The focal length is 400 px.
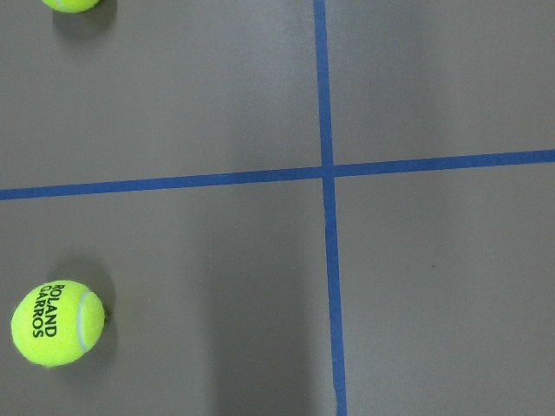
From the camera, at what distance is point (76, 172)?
0.38m

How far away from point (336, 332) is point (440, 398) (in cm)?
9.8

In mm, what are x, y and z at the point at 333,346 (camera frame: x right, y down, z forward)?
(47, 119, 340)

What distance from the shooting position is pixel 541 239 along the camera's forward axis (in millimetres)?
321

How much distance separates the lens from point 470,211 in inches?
12.97

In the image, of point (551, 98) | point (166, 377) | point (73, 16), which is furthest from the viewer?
point (73, 16)

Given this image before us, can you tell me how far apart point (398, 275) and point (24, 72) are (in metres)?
0.40

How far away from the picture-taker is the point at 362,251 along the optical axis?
34.0 centimetres

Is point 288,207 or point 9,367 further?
point 9,367

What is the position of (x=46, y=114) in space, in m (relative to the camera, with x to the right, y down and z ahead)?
(-0.225, -0.089, 0.389)

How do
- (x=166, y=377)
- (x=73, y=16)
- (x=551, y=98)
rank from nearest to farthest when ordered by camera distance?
(x=551, y=98) < (x=166, y=377) < (x=73, y=16)

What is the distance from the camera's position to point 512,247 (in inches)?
12.75

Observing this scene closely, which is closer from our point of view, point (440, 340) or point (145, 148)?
point (440, 340)

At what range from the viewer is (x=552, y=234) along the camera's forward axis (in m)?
0.32

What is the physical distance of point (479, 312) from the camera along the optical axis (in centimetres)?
32.5

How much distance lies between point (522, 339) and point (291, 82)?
11.28 inches

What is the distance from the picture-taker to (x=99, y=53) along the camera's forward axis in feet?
1.26

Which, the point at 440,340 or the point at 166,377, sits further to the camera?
the point at 166,377

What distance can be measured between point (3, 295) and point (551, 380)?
49.1 cm

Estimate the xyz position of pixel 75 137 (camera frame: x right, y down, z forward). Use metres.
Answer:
(-0.193, -0.066, 0.383)

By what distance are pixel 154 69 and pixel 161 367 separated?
27.4 cm

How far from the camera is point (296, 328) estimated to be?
0.34 m

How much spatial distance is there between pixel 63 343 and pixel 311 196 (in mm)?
231
